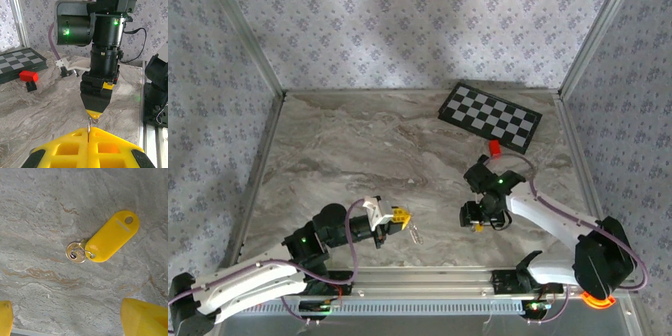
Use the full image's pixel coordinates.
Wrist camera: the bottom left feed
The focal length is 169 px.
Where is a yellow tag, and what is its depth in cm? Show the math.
Location: (112, 236)
Endpoints: (89, 259), (135, 213)
Size in the image = sqrt((135 - 89)^2 + (259 - 213)^2) = 65 px
Physical size: about 4.9 cm
Distance = focal length * physical size / size in the image = 169 * 4.9 / 65 = 12.7 cm
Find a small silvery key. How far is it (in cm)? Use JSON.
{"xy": [76, 252], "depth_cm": 14.1}
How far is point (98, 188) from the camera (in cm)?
11.9
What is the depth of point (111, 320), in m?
0.171
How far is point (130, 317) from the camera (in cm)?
8.2
